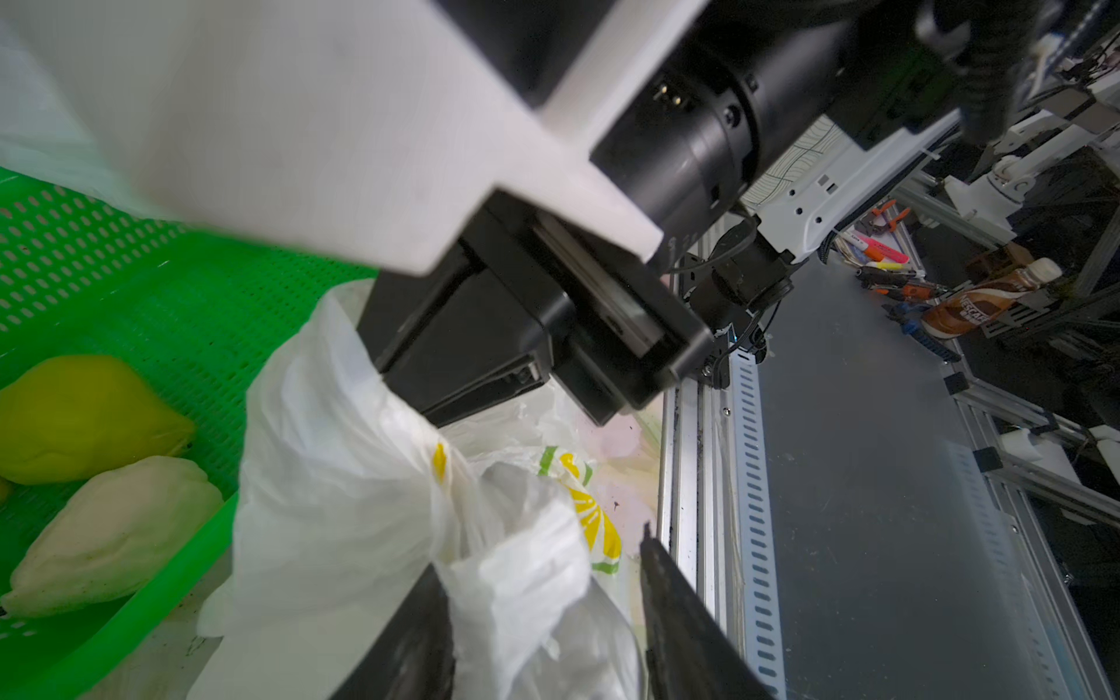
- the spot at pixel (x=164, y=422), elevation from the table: 4.6cm
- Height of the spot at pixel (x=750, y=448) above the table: 0.0cm
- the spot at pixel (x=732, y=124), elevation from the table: 31.4cm
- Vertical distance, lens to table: 36.1cm
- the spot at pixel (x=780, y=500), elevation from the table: 0.0cm
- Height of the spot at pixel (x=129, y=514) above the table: 7.5cm
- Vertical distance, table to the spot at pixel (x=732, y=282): 10.9cm
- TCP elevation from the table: 25.9cm
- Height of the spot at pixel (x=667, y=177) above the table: 30.4cm
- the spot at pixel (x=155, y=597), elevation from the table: 9.9cm
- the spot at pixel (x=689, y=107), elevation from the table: 31.4cm
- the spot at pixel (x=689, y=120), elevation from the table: 31.3cm
